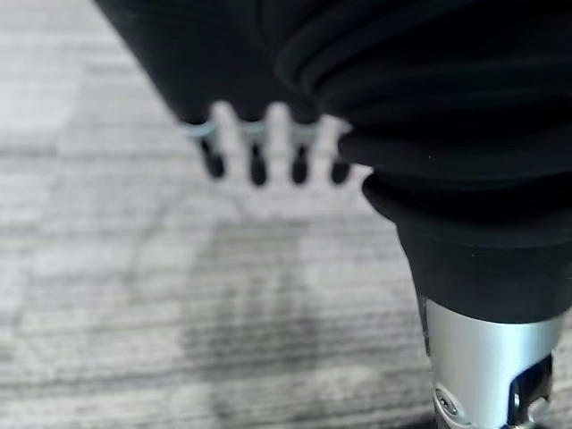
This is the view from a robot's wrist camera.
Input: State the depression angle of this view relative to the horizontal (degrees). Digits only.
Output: 64
